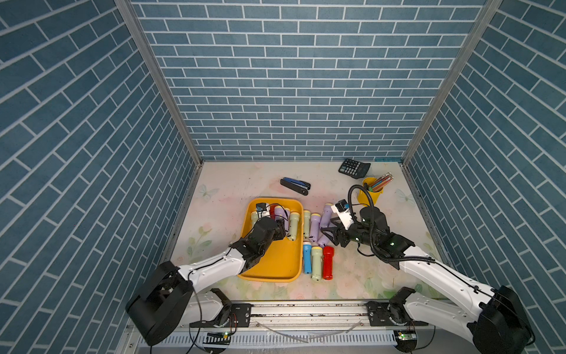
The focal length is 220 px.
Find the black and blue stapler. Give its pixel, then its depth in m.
(302, 187), 1.101 m
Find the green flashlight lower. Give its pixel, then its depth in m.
(317, 275), 0.814 m
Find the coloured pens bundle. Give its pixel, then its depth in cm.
(384, 180), 94.9 cm
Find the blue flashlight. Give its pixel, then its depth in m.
(307, 248), 0.878 m
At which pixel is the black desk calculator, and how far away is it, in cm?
(357, 170), 117.3 cm
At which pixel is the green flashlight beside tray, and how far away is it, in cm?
(307, 213), 97.8 cm
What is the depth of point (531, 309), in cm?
60.8
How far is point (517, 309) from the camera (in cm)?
42.0
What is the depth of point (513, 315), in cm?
41.1
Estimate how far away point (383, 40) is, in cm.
80.9
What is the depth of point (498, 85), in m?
0.714
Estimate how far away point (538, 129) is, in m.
0.591
